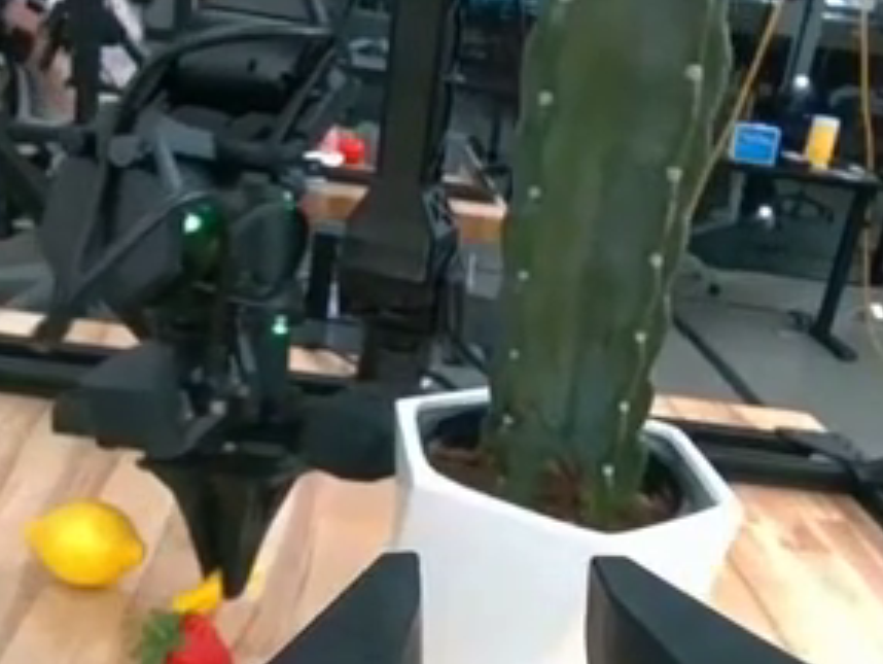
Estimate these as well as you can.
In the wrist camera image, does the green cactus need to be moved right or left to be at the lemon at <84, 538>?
left
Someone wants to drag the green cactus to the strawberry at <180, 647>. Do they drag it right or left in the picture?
left
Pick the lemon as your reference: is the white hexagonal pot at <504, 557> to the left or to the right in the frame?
right
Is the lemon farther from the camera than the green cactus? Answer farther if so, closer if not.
farther
